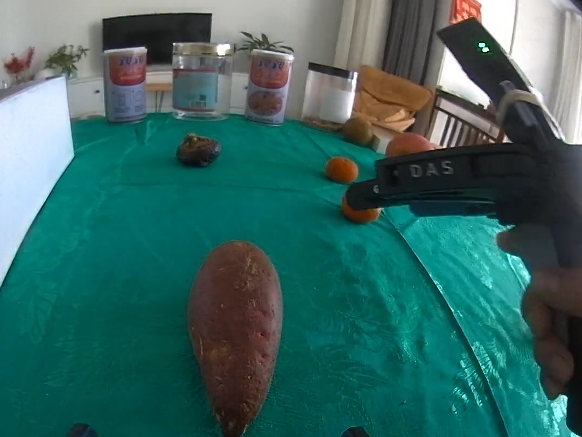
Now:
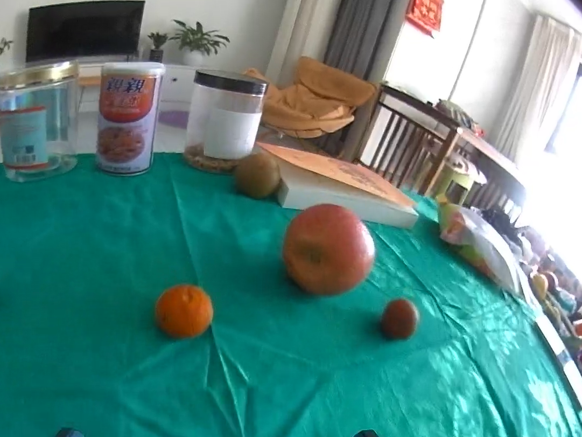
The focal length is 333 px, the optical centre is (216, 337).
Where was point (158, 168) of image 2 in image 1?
[289, 124]
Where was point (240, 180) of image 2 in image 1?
[347, 134]
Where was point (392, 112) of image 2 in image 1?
[448, 115]
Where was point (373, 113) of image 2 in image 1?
[431, 116]
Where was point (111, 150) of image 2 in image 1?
[260, 106]
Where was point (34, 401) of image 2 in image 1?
[266, 190]
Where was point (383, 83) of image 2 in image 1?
[437, 87]
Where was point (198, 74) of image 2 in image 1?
[310, 64]
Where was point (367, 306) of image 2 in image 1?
hidden
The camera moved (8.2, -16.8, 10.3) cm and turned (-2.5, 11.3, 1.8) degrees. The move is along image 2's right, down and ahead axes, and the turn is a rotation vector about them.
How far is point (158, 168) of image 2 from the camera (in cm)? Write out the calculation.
In image 1: (289, 124)
Lens distortion: too large to triangulate
Depth ≈ 33.0 cm
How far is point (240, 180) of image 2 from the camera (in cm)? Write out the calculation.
In image 1: (347, 134)
Lens distortion: too large to triangulate
Depth ≈ 31.3 cm
